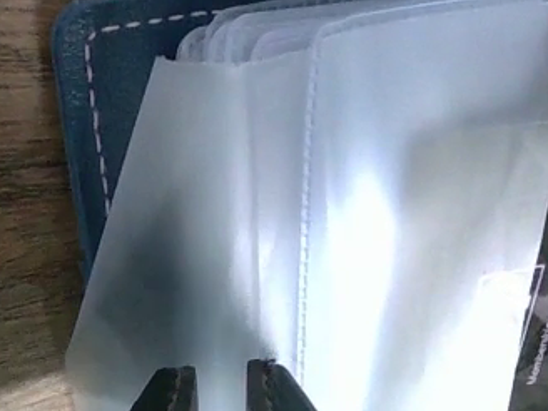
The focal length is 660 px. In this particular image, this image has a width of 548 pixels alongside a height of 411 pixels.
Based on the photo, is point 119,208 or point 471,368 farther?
point 471,368

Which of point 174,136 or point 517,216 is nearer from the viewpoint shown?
point 174,136

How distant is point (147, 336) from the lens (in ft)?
0.30

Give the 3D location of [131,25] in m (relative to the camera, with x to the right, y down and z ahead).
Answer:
(-0.018, -0.022, 0.078)

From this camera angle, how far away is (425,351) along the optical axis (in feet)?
0.39

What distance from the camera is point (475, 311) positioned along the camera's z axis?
12.0cm

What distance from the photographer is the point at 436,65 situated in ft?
0.32

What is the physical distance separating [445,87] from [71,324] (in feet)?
0.21

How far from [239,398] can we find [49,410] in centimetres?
3.0

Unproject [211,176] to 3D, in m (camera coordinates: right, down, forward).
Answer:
(-0.008, -0.004, 0.082)

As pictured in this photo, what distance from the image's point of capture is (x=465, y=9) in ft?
0.32

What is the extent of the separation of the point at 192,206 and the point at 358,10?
0.113 ft

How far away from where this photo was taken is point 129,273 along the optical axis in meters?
0.09

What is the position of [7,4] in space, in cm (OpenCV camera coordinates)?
(-3.0, -2.3, 7.1)

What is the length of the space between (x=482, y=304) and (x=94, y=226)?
7.1 cm

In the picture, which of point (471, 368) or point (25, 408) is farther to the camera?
point (471, 368)

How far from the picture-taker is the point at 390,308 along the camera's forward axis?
11.0 cm

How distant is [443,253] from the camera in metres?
0.11

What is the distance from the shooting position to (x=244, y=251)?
0.289 feet

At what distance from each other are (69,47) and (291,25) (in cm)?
2.8

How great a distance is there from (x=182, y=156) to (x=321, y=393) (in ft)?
0.16
